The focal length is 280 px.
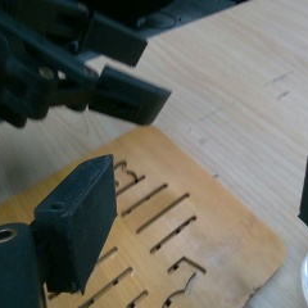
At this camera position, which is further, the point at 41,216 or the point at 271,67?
the point at 271,67

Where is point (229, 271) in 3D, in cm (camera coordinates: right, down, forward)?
(4.1, 6.4, 14.8)

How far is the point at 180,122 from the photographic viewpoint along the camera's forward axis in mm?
242

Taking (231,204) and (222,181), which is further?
(222,181)

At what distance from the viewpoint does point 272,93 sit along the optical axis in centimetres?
25.9

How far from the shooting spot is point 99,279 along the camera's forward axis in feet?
0.50

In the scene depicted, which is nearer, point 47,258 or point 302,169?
point 47,258

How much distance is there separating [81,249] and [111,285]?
0.09 meters

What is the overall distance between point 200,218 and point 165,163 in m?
0.05

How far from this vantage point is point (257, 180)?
198mm

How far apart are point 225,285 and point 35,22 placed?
0.18m

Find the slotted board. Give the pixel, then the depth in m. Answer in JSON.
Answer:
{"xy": [171, 193], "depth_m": 0.183}

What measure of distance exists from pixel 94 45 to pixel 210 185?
0.411 ft

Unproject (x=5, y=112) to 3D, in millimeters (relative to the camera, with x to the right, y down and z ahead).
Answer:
(-69, -20, 139)

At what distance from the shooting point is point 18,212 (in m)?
0.18

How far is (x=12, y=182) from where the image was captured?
0.712 feet

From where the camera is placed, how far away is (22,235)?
0.213 ft

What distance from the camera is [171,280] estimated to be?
0.15m
